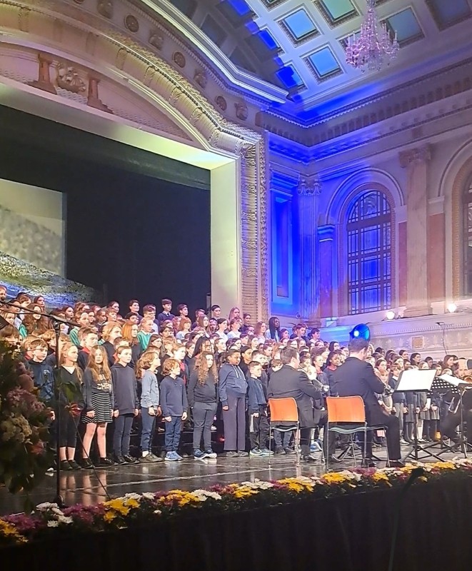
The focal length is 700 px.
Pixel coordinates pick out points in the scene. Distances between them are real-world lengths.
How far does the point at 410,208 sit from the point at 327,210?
2.50m

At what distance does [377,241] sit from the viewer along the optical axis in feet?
57.4

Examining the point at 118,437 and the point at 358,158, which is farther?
the point at 358,158

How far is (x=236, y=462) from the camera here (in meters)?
8.30

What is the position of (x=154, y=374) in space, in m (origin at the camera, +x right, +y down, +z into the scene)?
(-1.03, 1.12, 8.84)

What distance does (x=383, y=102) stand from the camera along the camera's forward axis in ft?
54.9

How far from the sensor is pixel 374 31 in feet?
43.2

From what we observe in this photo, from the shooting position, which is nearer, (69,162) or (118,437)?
(118,437)

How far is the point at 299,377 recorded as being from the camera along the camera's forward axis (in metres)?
8.83

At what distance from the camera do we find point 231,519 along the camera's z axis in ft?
13.8

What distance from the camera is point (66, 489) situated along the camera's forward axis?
5996 millimetres

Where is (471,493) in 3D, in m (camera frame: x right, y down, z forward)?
(1.96, 1.74, 5.83)

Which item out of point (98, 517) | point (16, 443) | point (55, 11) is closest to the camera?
point (16, 443)

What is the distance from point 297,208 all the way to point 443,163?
13.4ft

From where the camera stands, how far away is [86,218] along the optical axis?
47.3ft

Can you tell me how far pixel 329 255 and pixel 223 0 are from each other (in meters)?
6.71

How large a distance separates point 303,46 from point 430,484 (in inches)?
529

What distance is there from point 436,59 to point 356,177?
11.5 feet

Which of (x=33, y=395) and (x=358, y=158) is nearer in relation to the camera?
(x=33, y=395)

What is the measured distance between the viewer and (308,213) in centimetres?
1850

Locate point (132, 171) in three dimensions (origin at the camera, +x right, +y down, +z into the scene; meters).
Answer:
(-2.17, -2.39, 14.69)

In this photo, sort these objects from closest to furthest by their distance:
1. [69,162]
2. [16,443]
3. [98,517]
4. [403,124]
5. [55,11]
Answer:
[16,443]
[98,517]
[55,11]
[69,162]
[403,124]

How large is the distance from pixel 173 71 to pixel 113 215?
3.23 m
